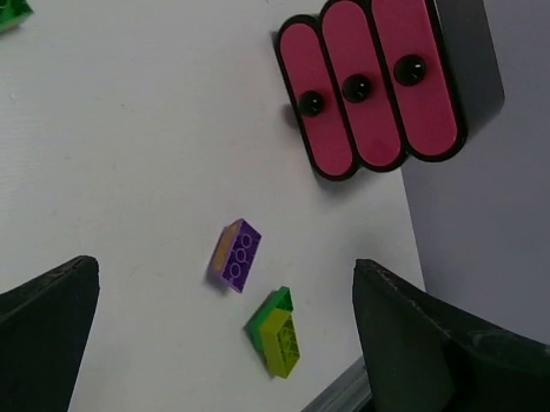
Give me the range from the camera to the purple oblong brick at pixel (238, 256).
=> ~42.7 centimetres.
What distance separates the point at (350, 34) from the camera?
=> ~49.2 centimetres.
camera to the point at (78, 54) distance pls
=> ~34.7 centimetres.
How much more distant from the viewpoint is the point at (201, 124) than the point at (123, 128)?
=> ~7.0 centimetres.
